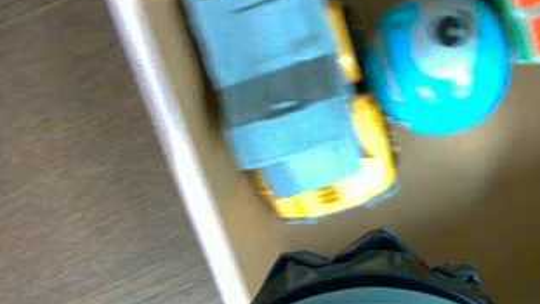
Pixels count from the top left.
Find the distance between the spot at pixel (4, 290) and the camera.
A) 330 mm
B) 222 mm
A
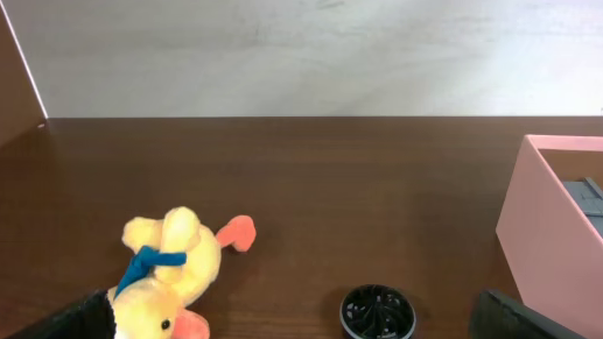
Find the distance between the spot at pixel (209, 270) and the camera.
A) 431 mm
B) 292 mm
B
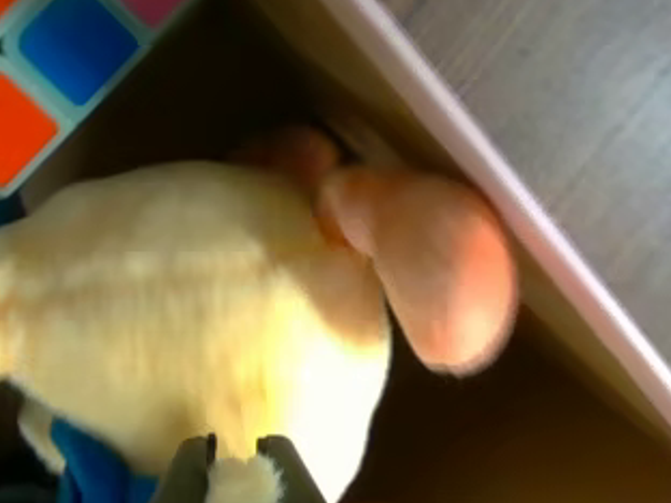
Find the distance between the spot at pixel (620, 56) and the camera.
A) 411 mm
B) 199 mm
B
